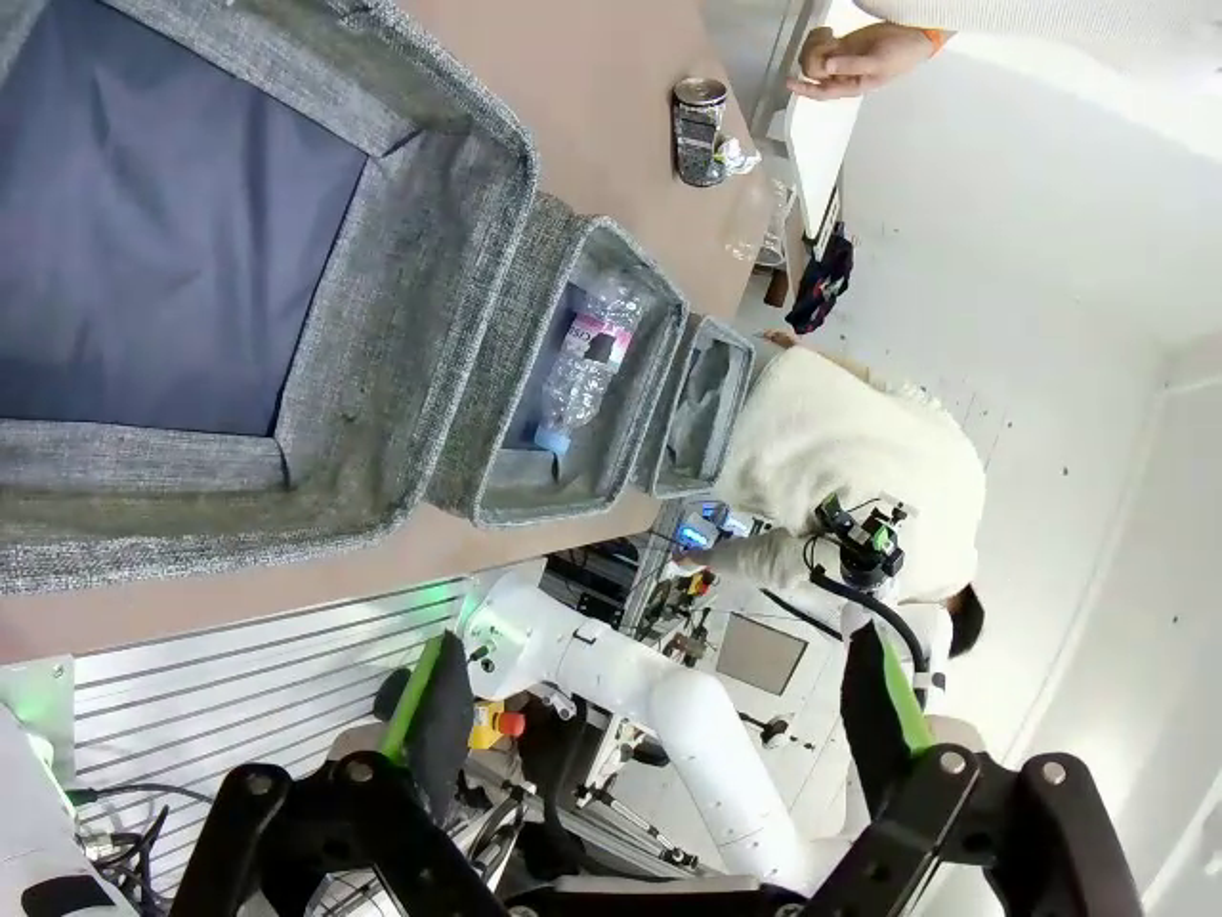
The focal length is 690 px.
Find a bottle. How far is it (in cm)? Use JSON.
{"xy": [608, 314], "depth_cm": 58.7}
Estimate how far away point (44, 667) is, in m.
0.355
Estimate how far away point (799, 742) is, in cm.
344.2
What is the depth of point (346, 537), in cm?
31.6
